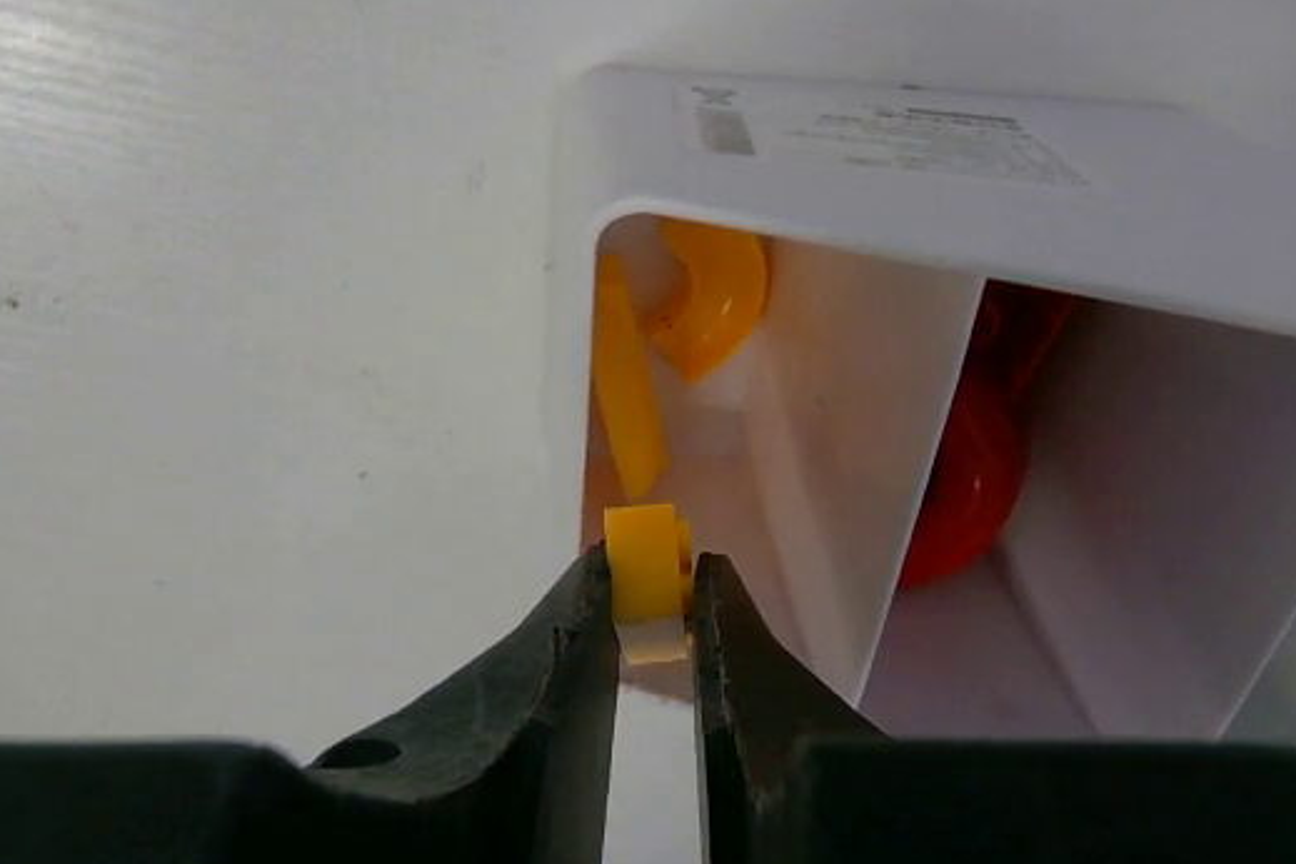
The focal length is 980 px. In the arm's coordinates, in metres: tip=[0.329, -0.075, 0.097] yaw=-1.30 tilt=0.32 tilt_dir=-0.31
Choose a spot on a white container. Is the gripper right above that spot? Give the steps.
White container: at (1239, 390)
Going straight down, the gripper lands at: (613, 366)
Error right in the image ≈ 0.088 m
Error up in the image ≈ 0.023 m, ignoring height (the point only appears below the landing spot because of the viewpoint)
Image right, in the arm's axes = (cos(yaw), sin(yaw)) = (cos(-1.30), sin(-1.30)) = (0.267, -0.964)
Image up, in the arm's axes = (-sin(yaw), cos(yaw)) = (0.964, 0.267)
Move = error right * image right + error up * image up = 0.088 * (0.267, -0.964) + 0.023 * (0.964, 0.267) = (0.046, -0.079) m
New position = tip + move = (0.329, -0.075) + (0.046, -0.079) = (0.375, -0.154) m
Length of the move = sqrt(0.046^2 + (-0.079)^2) = 0.091 m
Lined up (within 0.02 m)? 0.091 >= 0.02, so no
